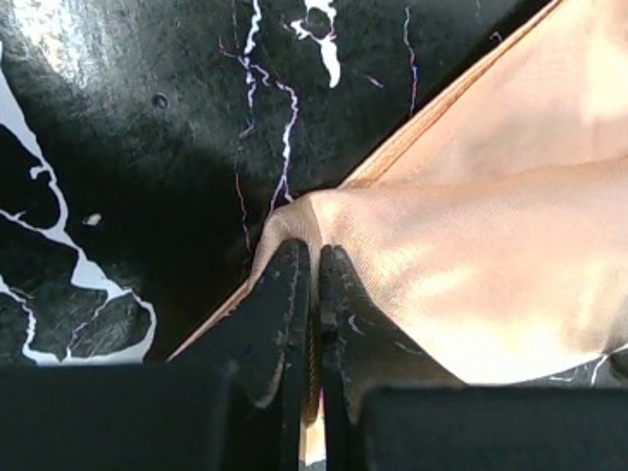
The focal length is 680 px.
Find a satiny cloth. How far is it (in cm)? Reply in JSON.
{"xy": [542, 225], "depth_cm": 18.1}
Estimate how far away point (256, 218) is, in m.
0.150
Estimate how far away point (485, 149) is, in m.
0.186
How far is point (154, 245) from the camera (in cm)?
13.7
